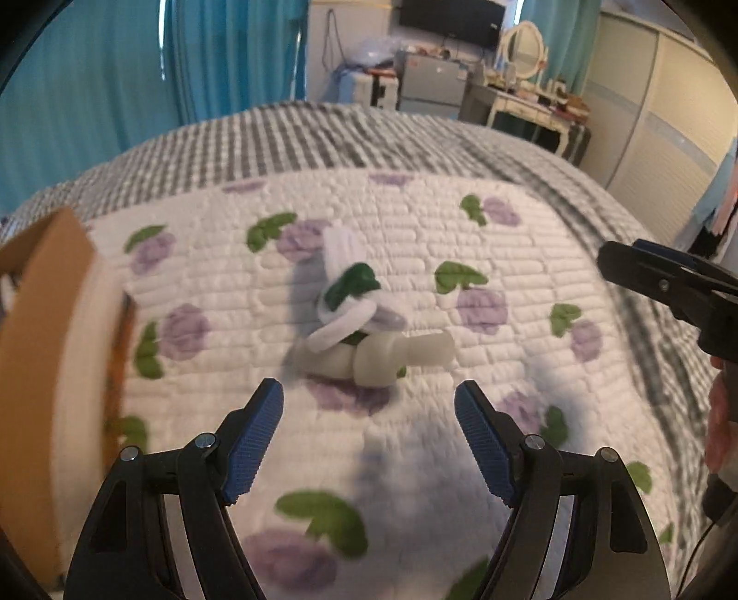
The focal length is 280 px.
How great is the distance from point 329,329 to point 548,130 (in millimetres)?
2480

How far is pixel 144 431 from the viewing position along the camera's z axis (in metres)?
0.13

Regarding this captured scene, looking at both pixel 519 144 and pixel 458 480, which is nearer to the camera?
pixel 458 480

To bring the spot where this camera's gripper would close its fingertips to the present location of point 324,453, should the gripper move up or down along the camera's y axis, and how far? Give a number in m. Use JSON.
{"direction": "down", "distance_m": 0.041}

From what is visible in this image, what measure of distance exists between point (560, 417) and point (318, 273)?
0.21m

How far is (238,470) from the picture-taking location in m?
0.07

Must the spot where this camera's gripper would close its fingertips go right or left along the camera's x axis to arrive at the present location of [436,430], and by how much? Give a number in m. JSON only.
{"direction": "right", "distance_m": 0.042}

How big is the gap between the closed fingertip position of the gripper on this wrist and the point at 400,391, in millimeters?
44

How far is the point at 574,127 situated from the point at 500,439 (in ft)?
8.01

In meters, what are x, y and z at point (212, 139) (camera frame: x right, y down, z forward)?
(-0.213, -0.238, 0.301)

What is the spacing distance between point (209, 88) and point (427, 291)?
6.916 feet

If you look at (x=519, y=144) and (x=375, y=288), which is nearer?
(x=375, y=288)

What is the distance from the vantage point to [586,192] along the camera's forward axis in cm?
32.7

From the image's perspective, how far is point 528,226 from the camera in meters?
0.26

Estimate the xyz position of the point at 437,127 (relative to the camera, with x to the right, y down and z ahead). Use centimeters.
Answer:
(12.8, -32.8, 42.2)

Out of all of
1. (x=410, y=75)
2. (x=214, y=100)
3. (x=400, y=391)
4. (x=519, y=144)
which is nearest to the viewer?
(x=400, y=391)

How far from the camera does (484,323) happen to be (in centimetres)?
19.6

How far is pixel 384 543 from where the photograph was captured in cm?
10.5

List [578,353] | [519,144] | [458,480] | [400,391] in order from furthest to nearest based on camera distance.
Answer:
[519,144]
[578,353]
[400,391]
[458,480]

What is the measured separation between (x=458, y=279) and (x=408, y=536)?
17.7 cm

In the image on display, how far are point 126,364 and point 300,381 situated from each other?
140mm

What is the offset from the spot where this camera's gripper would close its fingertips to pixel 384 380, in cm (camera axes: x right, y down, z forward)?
(1.1, 0.4, 2.5)

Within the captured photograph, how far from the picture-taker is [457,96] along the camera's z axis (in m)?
1.29

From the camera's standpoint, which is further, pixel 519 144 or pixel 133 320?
pixel 519 144

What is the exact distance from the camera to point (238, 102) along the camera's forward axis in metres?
1.40

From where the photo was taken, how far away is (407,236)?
220mm

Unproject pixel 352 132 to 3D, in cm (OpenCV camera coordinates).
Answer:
(-1.7, -23.2, 32.0)
